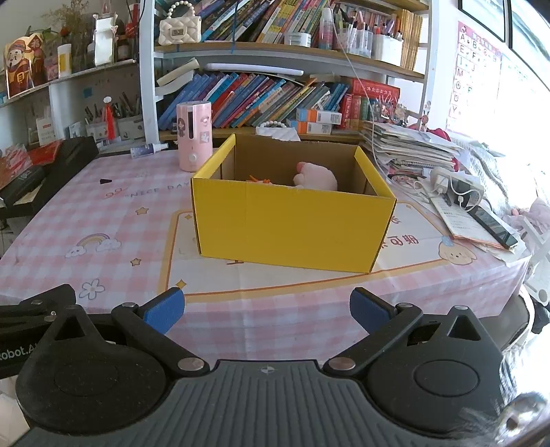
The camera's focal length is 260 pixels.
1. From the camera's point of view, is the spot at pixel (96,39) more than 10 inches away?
yes
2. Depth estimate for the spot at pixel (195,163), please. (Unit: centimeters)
58.6 centimeters
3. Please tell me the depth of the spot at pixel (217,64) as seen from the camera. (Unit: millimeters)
653 millimeters
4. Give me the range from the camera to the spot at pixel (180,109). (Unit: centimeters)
52.0 centimeters
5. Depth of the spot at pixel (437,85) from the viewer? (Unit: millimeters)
966 millimeters
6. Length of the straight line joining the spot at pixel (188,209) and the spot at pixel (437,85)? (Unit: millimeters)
1363 millimeters
